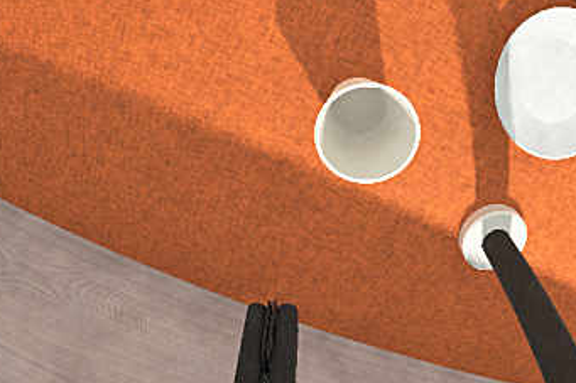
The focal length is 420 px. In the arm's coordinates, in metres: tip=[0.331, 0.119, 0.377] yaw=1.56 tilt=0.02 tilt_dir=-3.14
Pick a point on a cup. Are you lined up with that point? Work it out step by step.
Cup: at (367, 130)
Spot straight below the gripper: (305, 94)
Offset right in the picture: about 0.067 m
Offset up in the picture: about -0.039 m
Picture right, in the arm's axes = (cos(yaw), sin(yaw)) = (cos(1.56), sin(1.56)) = (0.011, 1.000)
Picture up, in the arm's axes = (-sin(yaw), cos(yaw)) = (-1.000, 0.011)
Move = offset right * picture right + offset up * picture up = 0.067 * (0.011, 1.000) + (-0.039) * (-1.000, 0.011) = (0.040, 0.067) m
Target = tip + move = (0.331, 0.119) + (0.040, 0.067) = (0.371, 0.186) m
Length of the move = sqrt(0.040^2 + 0.067^2) = 0.078 m
Lined up (within 0.02 m)? 0.078 >= 0.02, so no
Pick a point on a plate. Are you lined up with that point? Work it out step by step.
Plate: at (559, 83)
Spot straight below the gripper: (305, 94)
Offset right in the picture: about 0.293 m
Offset up in the picture: about 0.031 m
Picture right, in the arm's axes = (cos(yaw), sin(yaw)) = (cos(1.56), sin(1.56)) = (0.011, 1.000)
Picture up, in the arm's axes = (-sin(yaw), cos(yaw)) = (-1.000, 0.011)
Move = offset right * picture right + offset up * picture up = 0.293 * (0.011, 1.000) + 0.031 * (-1.000, 0.011) = (-0.028, 0.293) m
Target = tip + move = (0.331, 0.119) + (-0.028, 0.293) = (0.303, 0.412) m
Length of the move = sqrt((-0.028)^2 + 0.293^2) = 0.294 m
Lined up (within 0.02 m)? 0.294 >= 0.02, so no
